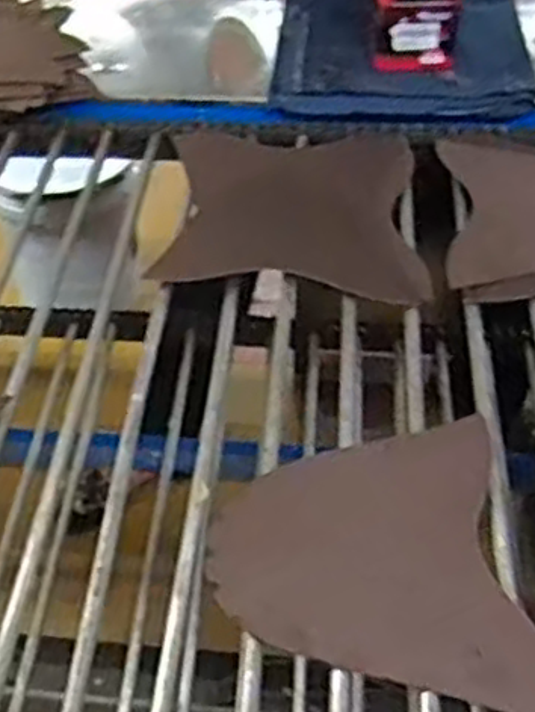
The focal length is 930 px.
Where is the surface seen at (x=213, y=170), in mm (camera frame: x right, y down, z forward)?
(-58, -195, 996)

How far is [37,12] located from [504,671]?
1.012 metres

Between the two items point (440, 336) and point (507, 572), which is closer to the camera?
point (507, 572)

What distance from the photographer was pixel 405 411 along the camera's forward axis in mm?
774

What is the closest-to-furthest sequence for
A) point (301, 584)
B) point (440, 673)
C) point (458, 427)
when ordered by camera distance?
point (440, 673), point (301, 584), point (458, 427)

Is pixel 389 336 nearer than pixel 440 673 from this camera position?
No

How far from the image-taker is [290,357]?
0.817m

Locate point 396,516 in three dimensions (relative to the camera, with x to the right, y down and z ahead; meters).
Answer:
(0.096, 0.121, 0.697)

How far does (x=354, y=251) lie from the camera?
92.1cm

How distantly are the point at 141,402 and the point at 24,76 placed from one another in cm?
52.1

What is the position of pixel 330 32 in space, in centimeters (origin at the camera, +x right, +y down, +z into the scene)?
(7.6, -40.5, 121.3)

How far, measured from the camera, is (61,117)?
108.1 cm

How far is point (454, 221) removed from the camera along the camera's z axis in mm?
960

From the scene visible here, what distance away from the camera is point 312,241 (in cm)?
93.2

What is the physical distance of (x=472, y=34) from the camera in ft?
3.873

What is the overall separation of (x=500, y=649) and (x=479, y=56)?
768mm

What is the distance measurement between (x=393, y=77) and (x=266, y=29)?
0.793 ft

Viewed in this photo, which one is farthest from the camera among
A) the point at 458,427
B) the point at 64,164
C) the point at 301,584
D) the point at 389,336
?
the point at 64,164

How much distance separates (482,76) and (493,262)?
30.3 centimetres

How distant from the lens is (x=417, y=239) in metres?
0.946

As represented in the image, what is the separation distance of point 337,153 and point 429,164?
10.5 centimetres

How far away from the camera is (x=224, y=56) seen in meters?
1.224
